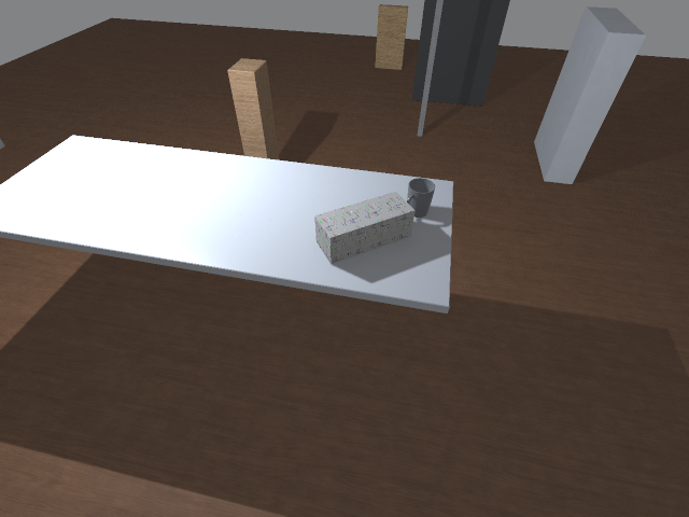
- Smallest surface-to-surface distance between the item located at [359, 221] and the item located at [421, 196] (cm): 2.1 cm
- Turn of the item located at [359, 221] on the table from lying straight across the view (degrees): 26 deg
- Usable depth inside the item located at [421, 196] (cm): 9.4 cm
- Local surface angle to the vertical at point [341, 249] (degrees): 0 deg
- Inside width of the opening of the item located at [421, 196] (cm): 7.4 cm
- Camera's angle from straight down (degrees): 45 deg
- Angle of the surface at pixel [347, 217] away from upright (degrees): 90 deg
